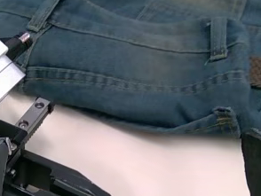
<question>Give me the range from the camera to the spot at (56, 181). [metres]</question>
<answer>Roughly 0.201 metres from the viewpoint.</answer>
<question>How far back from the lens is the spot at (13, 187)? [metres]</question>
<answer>Its depth is about 0.194 metres.</answer>
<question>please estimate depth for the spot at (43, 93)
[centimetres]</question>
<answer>The camera is 28.5 centimetres from the spot at (43, 93).</answer>
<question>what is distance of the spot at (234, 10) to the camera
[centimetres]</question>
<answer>The depth is 35.0 centimetres.</answer>
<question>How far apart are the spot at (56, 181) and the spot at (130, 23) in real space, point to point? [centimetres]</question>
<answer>Around 18.5 centimetres.</answer>
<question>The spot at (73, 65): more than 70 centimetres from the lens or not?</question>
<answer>no</answer>
